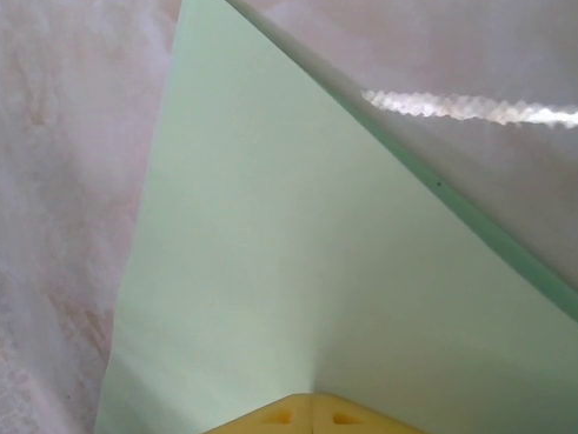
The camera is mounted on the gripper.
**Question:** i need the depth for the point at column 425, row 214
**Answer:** 2.6 inches

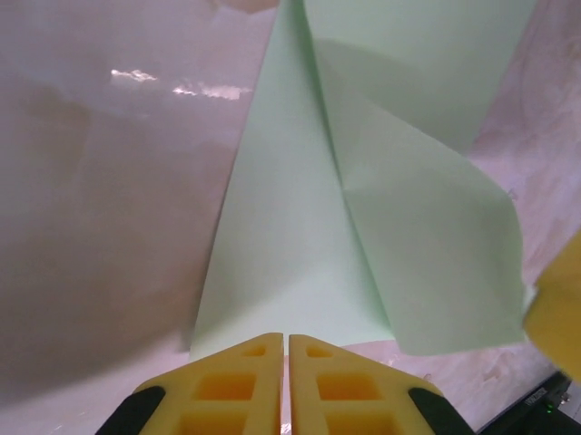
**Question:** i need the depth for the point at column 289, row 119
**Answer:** 3.7 inches

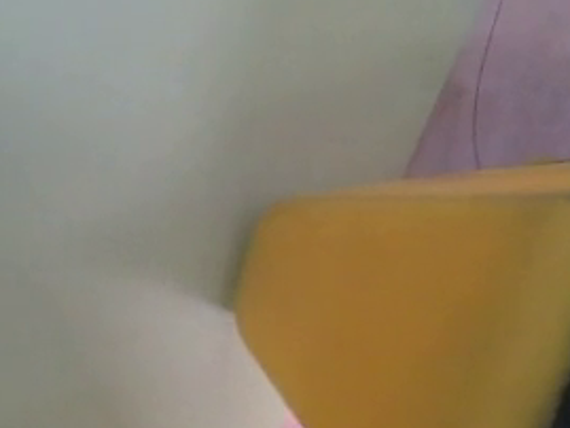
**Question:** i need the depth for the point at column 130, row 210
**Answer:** 3.4 inches

